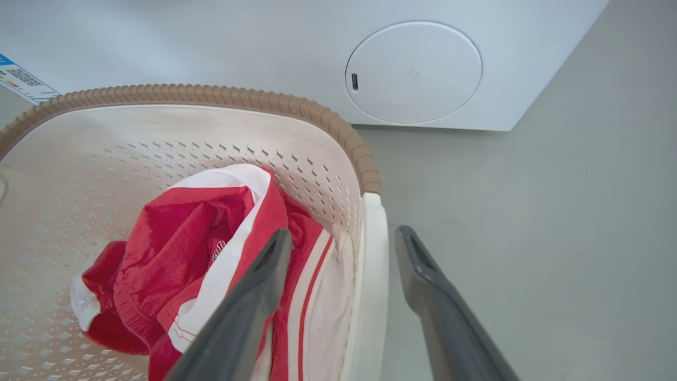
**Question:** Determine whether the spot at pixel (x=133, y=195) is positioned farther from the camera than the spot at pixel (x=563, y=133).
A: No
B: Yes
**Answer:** A

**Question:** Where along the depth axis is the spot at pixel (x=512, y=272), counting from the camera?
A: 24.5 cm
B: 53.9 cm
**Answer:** A

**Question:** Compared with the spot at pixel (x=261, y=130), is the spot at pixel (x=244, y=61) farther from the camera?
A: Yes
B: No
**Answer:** A

